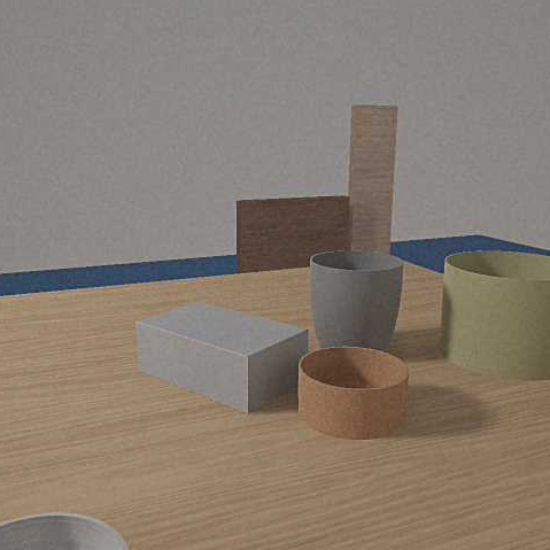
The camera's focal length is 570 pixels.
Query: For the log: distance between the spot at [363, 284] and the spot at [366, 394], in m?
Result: approximately 0.147 m
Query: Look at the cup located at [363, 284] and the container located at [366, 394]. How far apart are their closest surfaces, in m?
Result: approximately 0.054 m
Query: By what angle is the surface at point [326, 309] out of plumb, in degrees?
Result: approximately 5 degrees
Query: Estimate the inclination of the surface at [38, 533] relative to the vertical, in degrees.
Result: approximately 5 degrees
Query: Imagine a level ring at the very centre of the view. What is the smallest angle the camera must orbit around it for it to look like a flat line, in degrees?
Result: approximately 14 degrees
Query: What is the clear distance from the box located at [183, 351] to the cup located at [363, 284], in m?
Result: approximately 0.050 m
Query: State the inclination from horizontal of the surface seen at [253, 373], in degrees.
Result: approximately 90 degrees
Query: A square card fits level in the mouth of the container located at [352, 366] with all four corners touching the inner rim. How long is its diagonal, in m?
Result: approximately 0.085 m
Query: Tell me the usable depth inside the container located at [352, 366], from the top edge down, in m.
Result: approximately 0.033 m
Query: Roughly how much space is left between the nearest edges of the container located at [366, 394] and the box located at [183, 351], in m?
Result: approximately 0.019 m
